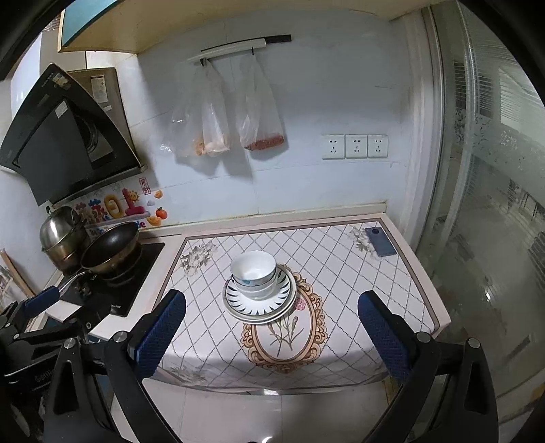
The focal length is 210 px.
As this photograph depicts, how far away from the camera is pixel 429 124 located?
0.454m

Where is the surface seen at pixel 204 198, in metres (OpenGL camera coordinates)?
(-0.272, 0.134, -0.810)

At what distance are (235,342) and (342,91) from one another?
0.812 m

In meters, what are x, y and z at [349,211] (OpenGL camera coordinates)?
(0.324, 0.084, -0.823)

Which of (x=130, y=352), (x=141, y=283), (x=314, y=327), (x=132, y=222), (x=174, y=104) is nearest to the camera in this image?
(x=130, y=352)

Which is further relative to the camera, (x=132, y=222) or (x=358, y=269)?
(x=132, y=222)

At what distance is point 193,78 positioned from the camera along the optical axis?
1.660 ft

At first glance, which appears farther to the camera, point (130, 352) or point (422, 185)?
point (422, 185)

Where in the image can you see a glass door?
(494, 239)

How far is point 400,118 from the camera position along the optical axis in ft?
1.900

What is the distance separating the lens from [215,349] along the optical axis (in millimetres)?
448

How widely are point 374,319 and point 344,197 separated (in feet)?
2.530

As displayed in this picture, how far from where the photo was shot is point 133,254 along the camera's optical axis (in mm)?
679

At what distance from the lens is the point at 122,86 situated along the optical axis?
1.615 ft

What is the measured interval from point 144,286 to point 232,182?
51.9 cm

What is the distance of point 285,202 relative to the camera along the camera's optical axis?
0.820 meters

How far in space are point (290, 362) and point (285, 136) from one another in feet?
2.208

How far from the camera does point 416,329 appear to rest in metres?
0.394
